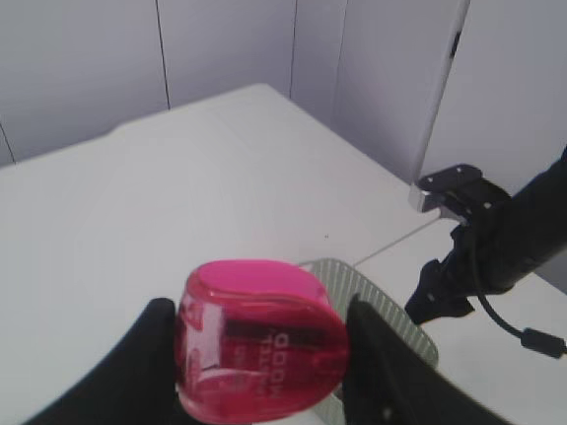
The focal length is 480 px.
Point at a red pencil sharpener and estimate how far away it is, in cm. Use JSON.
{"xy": [261, 337], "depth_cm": 10.5}
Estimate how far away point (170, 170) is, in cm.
98.2
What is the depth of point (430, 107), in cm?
96.9
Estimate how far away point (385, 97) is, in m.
1.087
